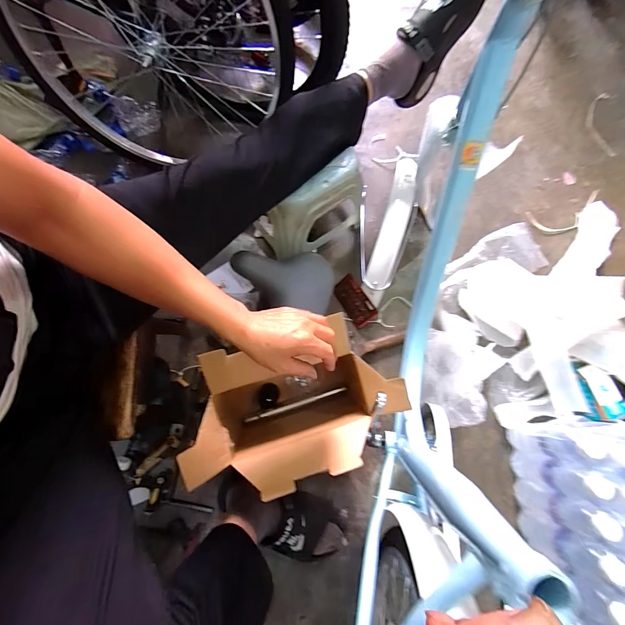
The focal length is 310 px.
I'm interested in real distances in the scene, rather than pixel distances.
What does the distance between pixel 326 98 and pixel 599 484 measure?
85.2 cm

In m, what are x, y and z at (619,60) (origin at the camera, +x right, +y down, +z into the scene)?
(1.100, -0.904, 1.110)

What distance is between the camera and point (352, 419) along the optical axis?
22.04 inches

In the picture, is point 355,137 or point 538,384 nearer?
point 355,137

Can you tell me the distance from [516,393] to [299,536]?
1.951 feet

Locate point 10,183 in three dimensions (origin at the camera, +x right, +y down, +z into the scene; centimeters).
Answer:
(-24.1, -10.3, 24.7)

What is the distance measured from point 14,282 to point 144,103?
80.9cm

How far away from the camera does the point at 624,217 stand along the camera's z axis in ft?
2.944

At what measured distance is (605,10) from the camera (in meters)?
1.206

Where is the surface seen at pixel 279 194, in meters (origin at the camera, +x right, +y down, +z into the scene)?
(-0.064, -0.230, 0.604)

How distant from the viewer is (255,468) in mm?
512

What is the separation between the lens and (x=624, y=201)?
35.76 inches

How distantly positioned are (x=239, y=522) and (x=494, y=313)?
29.01 inches

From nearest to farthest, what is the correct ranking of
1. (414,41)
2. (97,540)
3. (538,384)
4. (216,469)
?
(97,540), (216,469), (414,41), (538,384)

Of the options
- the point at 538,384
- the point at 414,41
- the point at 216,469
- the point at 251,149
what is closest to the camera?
the point at 216,469

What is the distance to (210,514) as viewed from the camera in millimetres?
679

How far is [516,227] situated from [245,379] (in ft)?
2.846

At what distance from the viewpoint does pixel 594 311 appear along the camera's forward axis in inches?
29.05

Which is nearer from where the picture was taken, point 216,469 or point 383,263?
point 216,469

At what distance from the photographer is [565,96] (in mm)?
1079

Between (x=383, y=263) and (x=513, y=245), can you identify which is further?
(x=513, y=245)

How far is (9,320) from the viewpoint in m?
0.291

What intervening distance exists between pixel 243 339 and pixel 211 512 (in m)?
0.513
